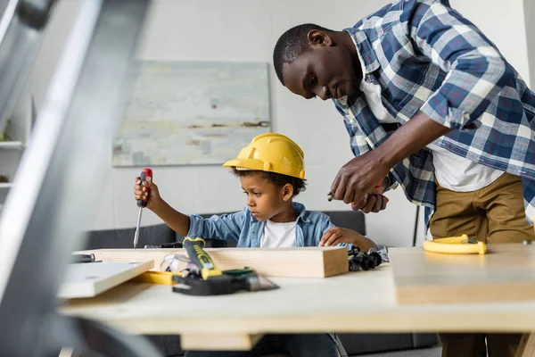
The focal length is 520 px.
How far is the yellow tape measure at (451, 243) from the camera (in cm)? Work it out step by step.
Endpoints: (423, 243), (485, 244)
True size ≈ 9.8 cm
Size in the image = √((485 − 423)² + (244 − 243)²) = 62 px
Distance = focal length × true size / size in the image = 520 × 9.8 / 62 = 82.2 cm
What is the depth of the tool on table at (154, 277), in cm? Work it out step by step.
Endpoints: (130, 280), (172, 283)
True size ≈ 6.1 cm
Size in the image = √((172 − 130)² + (283 − 280)²) = 42 px
Distance = focal length × true size / size in the image = 520 × 6.1 / 42 = 75.5 cm
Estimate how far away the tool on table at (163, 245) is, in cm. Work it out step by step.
Endpoints: (144, 245), (182, 245)
True size ≈ 8.2 cm
Size in the image = 182 − 144 = 38 px
Distance = focal length × true size / size in the image = 520 × 8.2 / 38 = 112.2 cm
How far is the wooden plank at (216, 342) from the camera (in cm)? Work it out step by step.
Endpoints: (180, 341), (257, 341)
True size ≈ 7.1 cm
Size in the image = 257 − 180 = 77 px
Distance = focal length × true size / size in the image = 520 × 7.1 / 77 = 47.9 cm
